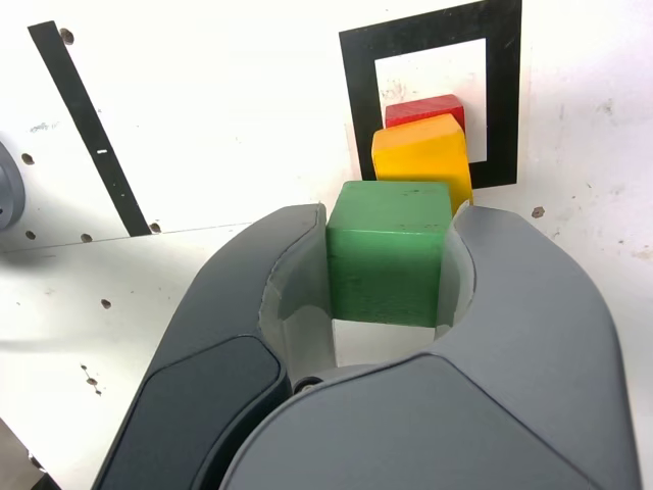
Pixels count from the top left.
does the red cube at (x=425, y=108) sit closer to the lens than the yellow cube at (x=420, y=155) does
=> no
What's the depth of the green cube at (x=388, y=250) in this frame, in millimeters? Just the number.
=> 121
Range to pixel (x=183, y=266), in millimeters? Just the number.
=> 323
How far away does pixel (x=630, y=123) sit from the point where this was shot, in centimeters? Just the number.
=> 22.7
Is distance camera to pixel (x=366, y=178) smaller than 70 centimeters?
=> yes
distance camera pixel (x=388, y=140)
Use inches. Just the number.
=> 7.3
